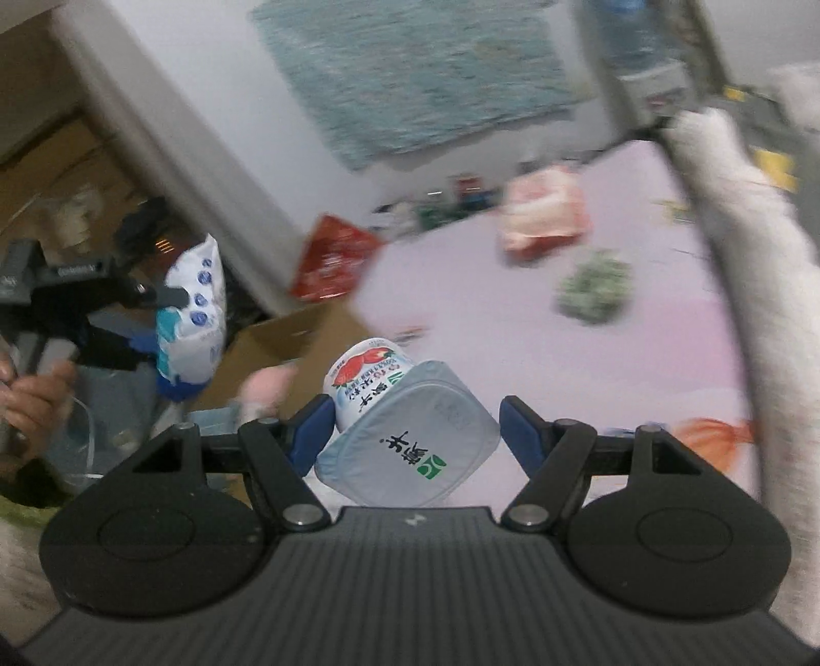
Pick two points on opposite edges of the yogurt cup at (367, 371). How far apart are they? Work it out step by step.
Real span ≈ 3.3 cm
Endpoints: (334, 402), (397, 345)
Span in pixels = √((397 − 334)² + (402 − 345)²) = 85 px
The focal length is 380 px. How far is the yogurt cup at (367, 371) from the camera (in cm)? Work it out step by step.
Depth = focal length × real span / span in pixels = 380 × 3.3 / 85 = 14.8 cm
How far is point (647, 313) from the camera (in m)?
0.321
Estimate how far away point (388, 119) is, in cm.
167.3
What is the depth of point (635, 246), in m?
0.383
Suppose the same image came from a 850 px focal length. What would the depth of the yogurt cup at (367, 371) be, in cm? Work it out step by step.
Depth = focal length × real span / span in pixels = 850 × 3.3 / 85 = 33.0 cm
